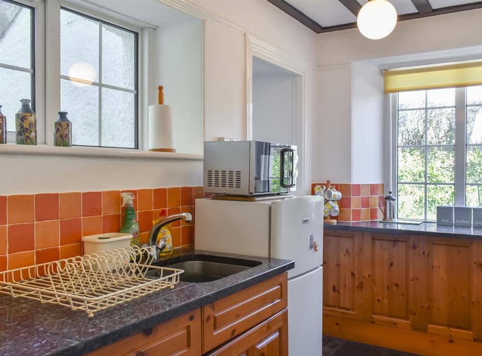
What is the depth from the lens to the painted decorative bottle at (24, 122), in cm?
160.0
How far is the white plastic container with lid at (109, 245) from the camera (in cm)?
169.8
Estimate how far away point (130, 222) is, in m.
1.90
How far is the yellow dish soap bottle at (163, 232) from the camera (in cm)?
204.7
